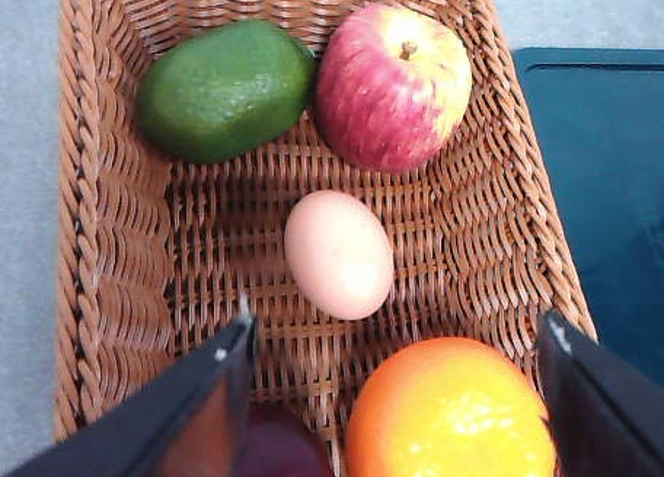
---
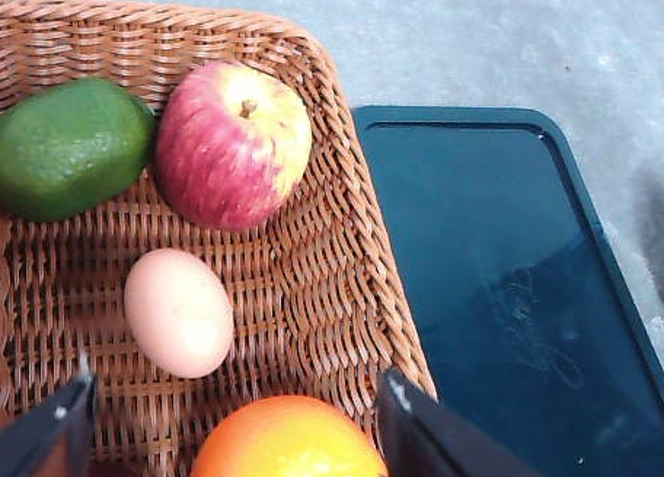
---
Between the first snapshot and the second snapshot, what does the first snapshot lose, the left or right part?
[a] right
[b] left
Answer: [a]
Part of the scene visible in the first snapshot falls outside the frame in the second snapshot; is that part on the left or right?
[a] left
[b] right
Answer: [a]
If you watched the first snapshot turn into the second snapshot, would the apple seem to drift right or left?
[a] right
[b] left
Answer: [b]
